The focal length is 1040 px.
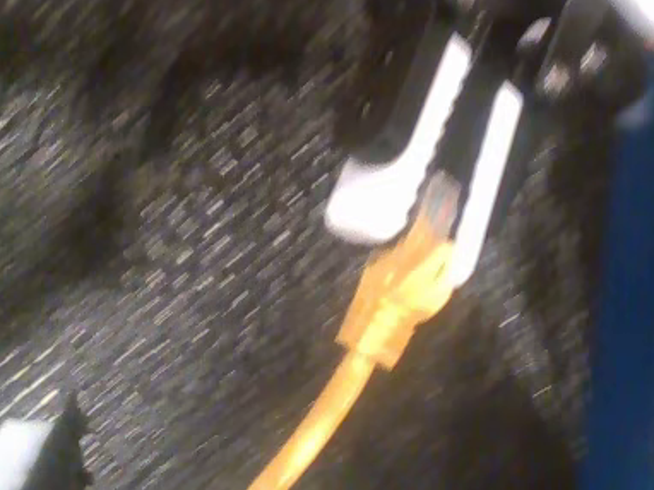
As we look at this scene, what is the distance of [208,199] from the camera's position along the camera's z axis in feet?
1.791

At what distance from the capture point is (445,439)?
58.1 centimetres

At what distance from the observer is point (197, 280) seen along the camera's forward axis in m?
0.542

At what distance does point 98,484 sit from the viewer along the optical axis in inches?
20.48

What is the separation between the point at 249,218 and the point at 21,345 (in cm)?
12.7

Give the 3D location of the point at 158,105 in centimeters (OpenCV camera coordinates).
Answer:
(-8.7, -7.2, 54.0)

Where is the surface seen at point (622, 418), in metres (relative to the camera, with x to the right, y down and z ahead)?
(0.175, 0.103, 0.618)

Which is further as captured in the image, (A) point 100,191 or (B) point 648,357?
(B) point 648,357

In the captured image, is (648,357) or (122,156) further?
(648,357)

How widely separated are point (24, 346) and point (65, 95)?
0.125 m

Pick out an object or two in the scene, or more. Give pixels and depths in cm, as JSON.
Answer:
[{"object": "black mat", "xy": [81, 122], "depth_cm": 52.8}]

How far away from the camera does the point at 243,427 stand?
0.545m

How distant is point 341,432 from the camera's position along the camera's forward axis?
562mm

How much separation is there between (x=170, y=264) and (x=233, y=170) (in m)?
0.059

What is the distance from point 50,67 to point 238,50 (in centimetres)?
9.6

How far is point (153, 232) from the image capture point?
53.6 centimetres

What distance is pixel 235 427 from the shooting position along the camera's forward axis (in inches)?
21.40

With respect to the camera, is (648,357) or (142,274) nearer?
(142,274)
